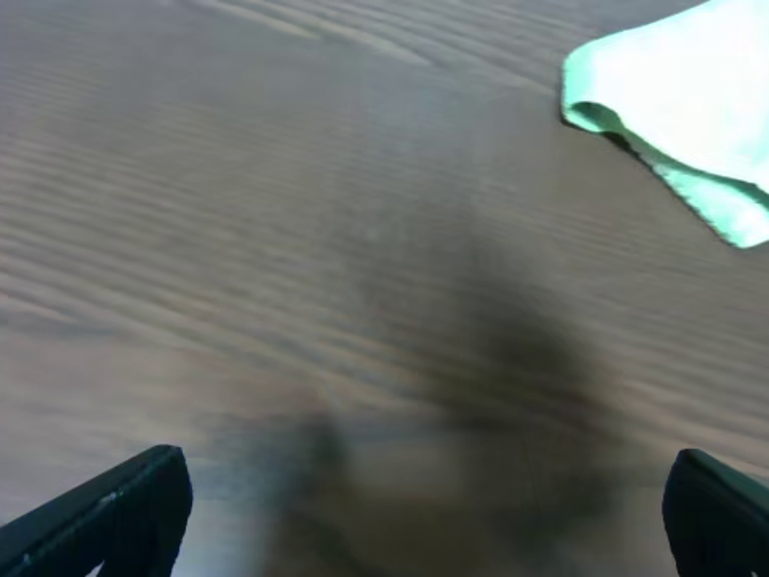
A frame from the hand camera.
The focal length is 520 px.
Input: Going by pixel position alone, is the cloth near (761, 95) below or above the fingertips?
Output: The cloth near (761, 95) appears above the fingertips in the shot.
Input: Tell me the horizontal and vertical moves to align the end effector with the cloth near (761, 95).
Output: The planar move that aligns the end effector with the cloth near (761, 95) is 19.0 cm to the right and 4.2 cm up.
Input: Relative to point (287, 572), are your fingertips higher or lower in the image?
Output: The fingertips are higher in the image.
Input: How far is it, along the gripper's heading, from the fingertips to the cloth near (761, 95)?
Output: Moving straight along its axis, the tool tip reaches the level of the cloth near (761, 95) after 23.7 cm.
